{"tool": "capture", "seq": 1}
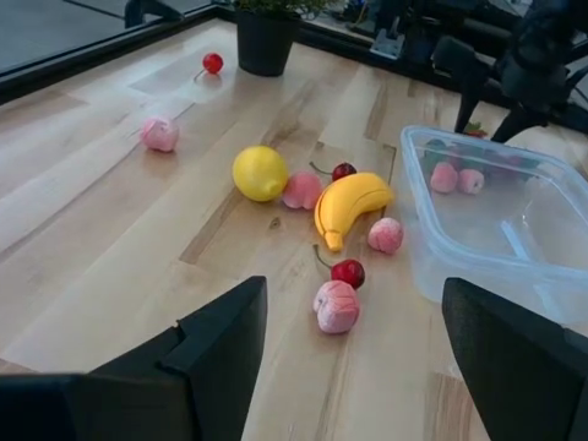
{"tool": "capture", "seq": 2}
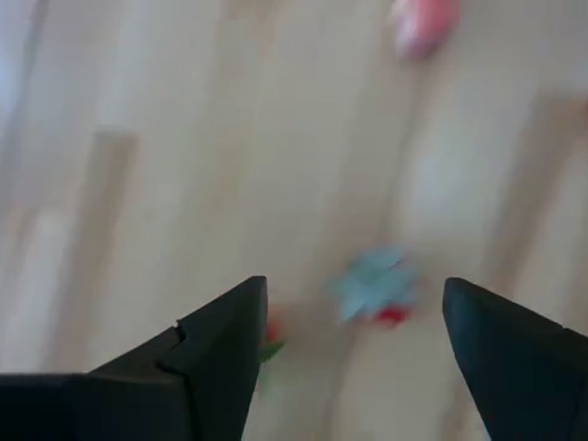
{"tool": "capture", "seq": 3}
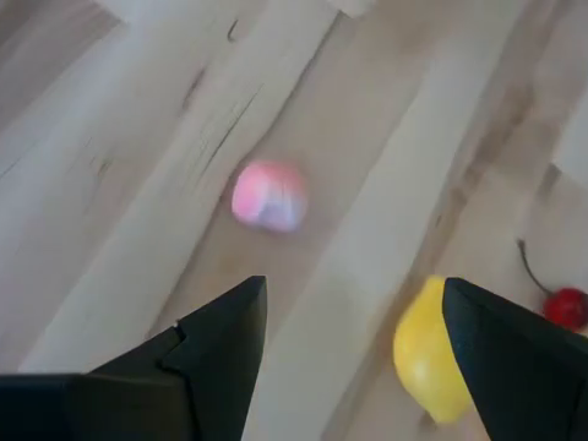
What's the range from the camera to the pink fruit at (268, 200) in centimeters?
16.3 centimetres
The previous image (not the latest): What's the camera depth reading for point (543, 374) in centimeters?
6.3 centimetres
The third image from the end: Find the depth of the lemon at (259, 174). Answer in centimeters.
38.4 centimetres
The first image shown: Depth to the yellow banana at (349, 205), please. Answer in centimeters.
38.2 centimetres
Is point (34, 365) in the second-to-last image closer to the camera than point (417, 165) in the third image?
No
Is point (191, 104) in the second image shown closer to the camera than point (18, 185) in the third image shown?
No
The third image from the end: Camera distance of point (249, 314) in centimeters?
8.6 centimetres
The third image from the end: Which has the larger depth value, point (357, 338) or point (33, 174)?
Point (33, 174)
